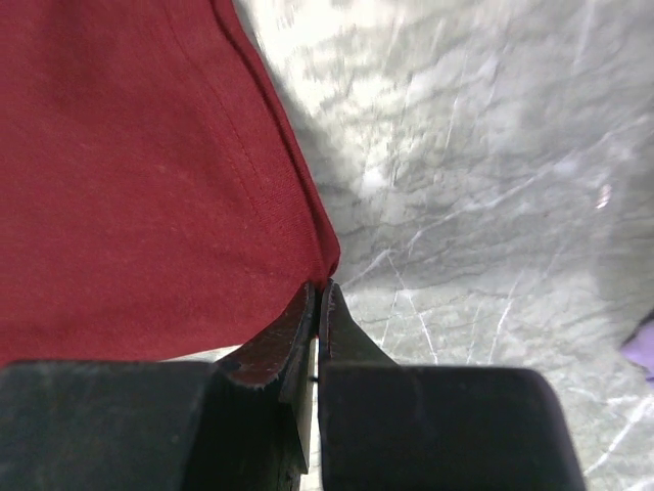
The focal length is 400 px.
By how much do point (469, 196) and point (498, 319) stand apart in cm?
5.9

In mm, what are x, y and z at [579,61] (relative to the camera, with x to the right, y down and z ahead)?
(82, -60, 132)

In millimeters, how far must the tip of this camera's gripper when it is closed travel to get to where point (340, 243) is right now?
24

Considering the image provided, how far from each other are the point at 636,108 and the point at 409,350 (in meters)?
0.13

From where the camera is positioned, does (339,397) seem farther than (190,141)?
No

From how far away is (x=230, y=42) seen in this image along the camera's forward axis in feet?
0.43

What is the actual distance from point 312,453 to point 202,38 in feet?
0.42

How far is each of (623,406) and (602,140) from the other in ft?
0.44

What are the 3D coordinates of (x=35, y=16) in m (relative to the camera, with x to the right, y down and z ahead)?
(-0.097, -0.073, 0.129)

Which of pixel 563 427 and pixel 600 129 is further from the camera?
pixel 600 129

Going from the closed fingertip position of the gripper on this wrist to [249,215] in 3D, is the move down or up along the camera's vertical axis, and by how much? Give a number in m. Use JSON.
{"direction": "up", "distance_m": 0.029}

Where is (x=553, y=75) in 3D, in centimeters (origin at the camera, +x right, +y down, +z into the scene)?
(7.4, -5.7, 13.4)

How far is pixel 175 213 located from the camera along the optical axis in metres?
0.16

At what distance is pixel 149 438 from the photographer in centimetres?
3.0

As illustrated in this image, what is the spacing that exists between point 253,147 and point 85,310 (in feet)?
0.36

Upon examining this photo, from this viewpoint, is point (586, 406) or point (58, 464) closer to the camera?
point (58, 464)

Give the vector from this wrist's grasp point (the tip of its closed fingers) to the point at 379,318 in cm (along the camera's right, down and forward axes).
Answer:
(2.5, 1.5, 2.7)

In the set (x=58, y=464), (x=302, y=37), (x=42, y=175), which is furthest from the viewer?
(x=42, y=175)

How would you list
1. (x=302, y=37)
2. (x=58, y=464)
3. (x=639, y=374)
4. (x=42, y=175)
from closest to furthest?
(x=58, y=464) → (x=302, y=37) → (x=42, y=175) → (x=639, y=374)

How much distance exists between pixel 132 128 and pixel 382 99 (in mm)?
91

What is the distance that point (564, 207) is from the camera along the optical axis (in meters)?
0.15

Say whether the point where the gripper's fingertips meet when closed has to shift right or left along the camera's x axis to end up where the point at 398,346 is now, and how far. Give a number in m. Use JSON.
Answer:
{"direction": "right", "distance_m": 0.034}

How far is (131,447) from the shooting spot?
30 millimetres

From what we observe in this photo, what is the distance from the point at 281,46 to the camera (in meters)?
0.14

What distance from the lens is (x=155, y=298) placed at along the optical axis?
0.17 metres

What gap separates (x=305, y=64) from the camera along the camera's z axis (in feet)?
0.45

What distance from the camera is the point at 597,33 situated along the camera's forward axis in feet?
0.42
